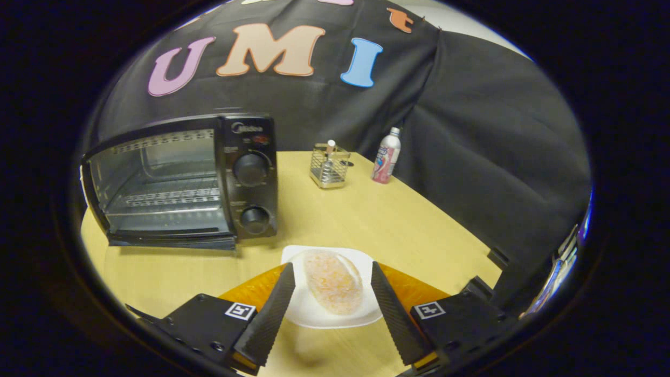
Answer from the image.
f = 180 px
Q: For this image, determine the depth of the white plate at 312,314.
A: 15.2cm
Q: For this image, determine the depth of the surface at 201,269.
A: 16.3cm
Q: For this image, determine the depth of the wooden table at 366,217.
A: 38.1cm
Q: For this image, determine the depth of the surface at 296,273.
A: 20.3cm
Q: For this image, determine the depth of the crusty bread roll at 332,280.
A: 20.0cm
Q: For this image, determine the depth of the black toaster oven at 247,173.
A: 16.3cm
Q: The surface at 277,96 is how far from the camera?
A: 53.9cm
